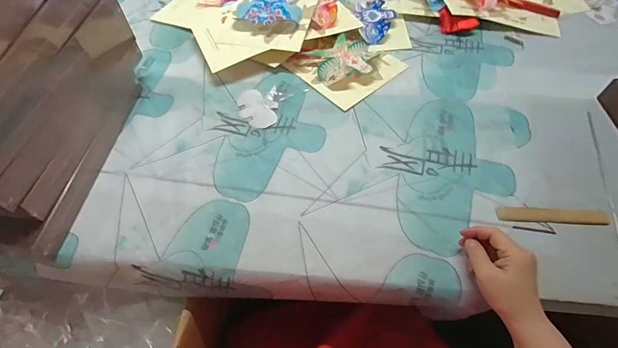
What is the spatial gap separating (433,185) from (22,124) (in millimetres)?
566

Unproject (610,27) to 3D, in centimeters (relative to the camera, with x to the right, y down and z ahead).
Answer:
(59.8, -29.2, 73.5)

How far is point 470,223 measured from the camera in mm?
513

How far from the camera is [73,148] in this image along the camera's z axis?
1.727 ft

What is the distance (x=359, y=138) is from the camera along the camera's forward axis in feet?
1.951

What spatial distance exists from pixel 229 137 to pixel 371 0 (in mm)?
489

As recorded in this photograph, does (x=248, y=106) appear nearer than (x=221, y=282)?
No

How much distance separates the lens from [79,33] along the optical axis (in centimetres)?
51.4

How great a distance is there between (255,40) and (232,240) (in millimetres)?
393

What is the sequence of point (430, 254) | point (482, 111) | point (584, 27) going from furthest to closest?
point (584, 27), point (482, 111), point (430, 254)

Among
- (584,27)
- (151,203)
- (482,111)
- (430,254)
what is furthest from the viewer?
(584,27)

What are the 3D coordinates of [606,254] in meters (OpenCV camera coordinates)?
(0.384, 0.104, 0.479)

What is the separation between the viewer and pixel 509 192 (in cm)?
52.9

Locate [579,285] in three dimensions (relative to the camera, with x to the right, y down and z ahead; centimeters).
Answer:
(33.9, 14.0, 46.3)

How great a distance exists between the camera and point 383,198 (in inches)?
20.80

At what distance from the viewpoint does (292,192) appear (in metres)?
0.540

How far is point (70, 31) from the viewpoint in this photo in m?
0.498

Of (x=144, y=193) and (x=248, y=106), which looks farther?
(x=248, y=106)

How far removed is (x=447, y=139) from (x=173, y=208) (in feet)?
1.464

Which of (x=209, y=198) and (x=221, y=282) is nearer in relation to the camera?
(x=221, y=282)

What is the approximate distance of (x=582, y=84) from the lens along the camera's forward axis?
646mm

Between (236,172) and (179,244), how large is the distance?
14.1cm

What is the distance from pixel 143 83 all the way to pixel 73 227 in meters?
0.308
